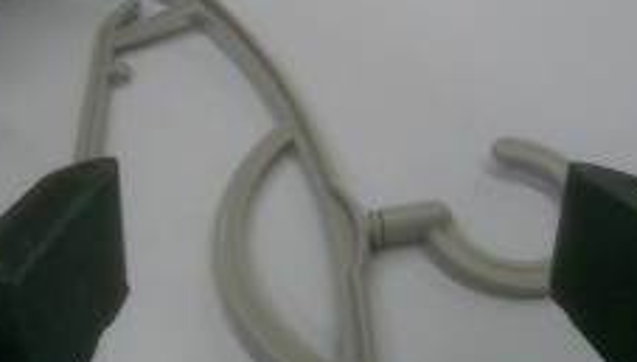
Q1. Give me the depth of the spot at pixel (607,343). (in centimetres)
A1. 9.1 centimetres

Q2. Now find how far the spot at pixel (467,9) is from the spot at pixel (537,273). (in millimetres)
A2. 157 millimetres

